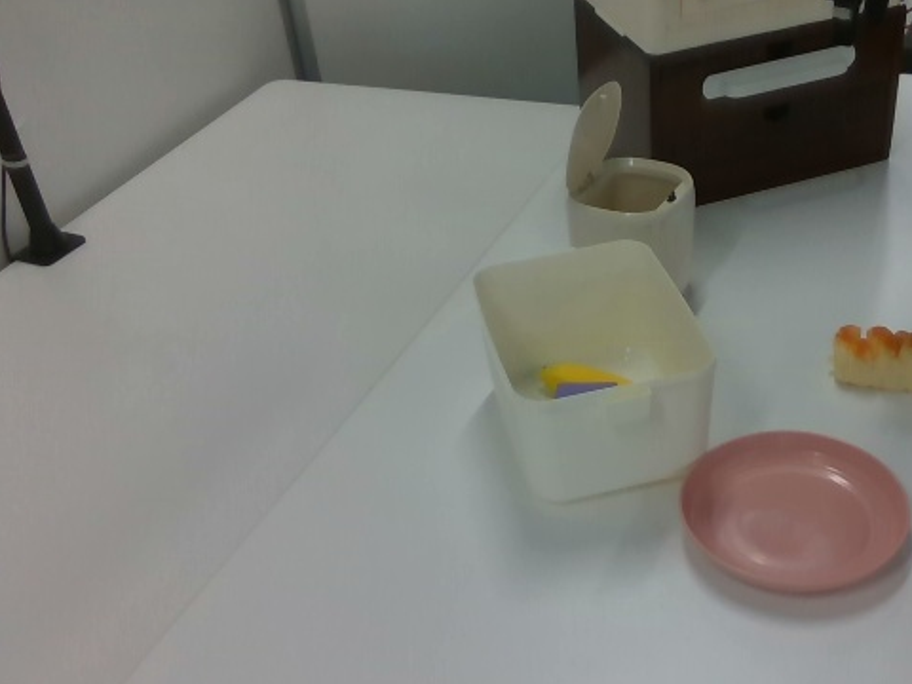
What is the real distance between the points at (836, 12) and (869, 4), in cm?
10.2
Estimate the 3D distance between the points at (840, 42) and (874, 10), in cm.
9.3
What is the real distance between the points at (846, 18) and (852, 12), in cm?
0.8
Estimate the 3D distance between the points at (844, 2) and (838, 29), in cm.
3.4
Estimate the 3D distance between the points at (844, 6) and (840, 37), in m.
0.028
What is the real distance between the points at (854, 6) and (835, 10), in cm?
1.7
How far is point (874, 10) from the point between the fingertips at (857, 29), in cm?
4.4
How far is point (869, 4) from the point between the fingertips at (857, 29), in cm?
4.5
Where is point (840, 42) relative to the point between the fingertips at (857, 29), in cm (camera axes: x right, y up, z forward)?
-2.4, -2.3, -3.6
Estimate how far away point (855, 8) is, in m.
1.033
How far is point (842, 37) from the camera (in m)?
1.046
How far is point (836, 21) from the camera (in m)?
1.041
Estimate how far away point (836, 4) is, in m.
1.031
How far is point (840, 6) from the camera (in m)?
1.031
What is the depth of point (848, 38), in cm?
105.1
